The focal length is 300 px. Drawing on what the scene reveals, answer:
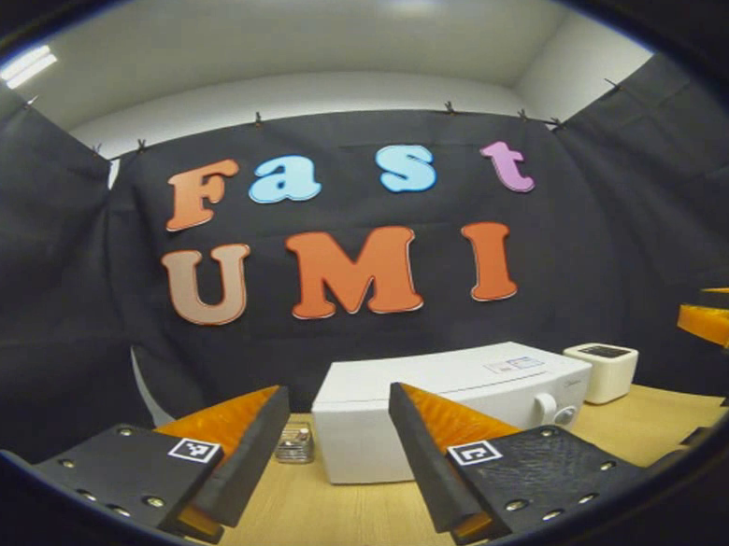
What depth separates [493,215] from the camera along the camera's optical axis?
2.598 ft

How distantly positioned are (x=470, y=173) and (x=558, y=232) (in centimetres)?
34.0

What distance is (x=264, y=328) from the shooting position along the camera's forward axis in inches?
28.23

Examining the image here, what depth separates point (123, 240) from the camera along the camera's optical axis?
69.3cm

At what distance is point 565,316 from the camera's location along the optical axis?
703mm

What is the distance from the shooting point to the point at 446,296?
76.3 centimetres

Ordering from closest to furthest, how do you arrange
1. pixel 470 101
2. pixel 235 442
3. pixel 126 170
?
pixel 235 442
pixel 126 170
pixel 470 101

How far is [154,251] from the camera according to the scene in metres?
0.705

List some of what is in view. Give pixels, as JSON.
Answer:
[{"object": "white microwave", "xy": [480, 387]}, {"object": "small jar", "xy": [293, 444]}, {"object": "wooden table", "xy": [331, 507]}, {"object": "white toaster", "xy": [606, 368]}]

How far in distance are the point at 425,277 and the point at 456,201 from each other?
0.852ft

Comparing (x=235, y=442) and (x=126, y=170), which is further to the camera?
(x=126, y=170)

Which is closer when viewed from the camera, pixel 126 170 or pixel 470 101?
pixel 126 170

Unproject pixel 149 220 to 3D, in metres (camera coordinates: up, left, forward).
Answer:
(0.178, 0.633, 0.704)

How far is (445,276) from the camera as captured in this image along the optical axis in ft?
2.505

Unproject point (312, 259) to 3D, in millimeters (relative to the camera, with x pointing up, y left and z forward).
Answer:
(36, 127, 722)

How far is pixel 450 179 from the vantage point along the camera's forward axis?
0.784 meters

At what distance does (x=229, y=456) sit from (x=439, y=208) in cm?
79.0

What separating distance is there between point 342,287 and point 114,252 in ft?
2.386
